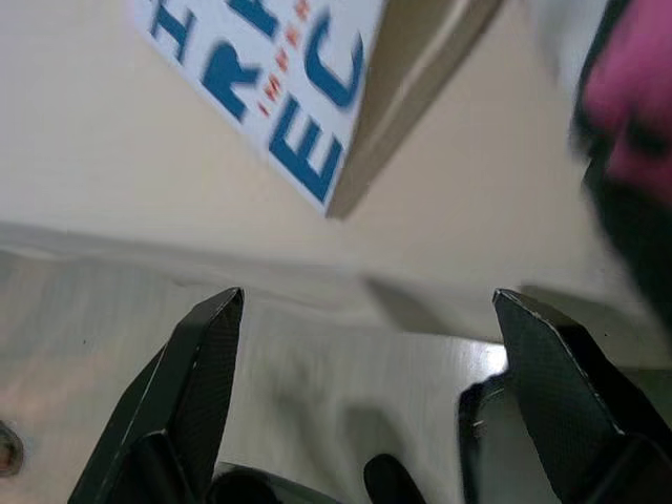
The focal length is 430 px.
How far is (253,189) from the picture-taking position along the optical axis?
0.168 m

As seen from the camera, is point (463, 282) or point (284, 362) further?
point (284, 362)

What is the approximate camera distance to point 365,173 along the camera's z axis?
145 millimetres

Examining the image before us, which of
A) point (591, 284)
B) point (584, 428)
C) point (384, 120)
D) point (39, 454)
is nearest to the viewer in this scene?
point (584, 428)

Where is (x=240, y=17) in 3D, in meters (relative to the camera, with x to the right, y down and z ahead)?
(-0.041, -0.096, 0.179)

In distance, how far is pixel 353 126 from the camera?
0.143m

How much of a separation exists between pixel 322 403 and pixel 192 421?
26.25 inches

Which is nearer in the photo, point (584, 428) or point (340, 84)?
point (584, 428)

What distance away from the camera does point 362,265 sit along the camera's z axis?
0.145 metres

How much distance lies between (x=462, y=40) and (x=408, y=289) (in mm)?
80

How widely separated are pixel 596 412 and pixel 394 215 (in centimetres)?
8.3

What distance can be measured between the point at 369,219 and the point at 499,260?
0.044 metres

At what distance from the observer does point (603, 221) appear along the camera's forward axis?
104 millimetres

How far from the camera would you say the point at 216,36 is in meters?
0.189

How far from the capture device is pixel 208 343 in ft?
0.271

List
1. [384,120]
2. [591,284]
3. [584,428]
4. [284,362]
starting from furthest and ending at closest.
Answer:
[284,362]
[384,120]
[591,284]
[584,428]

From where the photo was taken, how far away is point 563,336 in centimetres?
8.1

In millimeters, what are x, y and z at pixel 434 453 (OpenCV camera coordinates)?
(139, 300, 603)

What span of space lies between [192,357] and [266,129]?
11.2 centimetres

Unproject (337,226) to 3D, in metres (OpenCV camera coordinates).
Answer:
(0.000, -0.006, 0.149)

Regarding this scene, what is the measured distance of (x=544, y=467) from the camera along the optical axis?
0.083 metres

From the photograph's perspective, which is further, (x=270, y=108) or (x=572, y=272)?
(x=270, y=108)

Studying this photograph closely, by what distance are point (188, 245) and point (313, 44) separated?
9.8 centimetres
